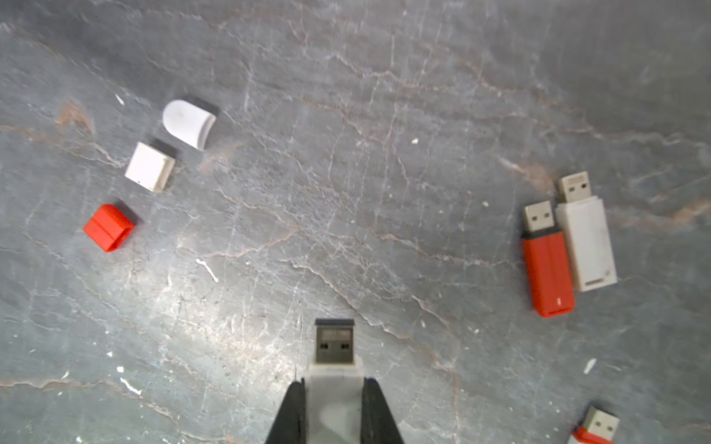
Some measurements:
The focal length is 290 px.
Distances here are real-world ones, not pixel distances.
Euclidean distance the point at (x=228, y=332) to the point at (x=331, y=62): 141mm
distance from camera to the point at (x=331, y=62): 148mm
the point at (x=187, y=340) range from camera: 149mm
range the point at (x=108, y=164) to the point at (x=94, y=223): 29mm
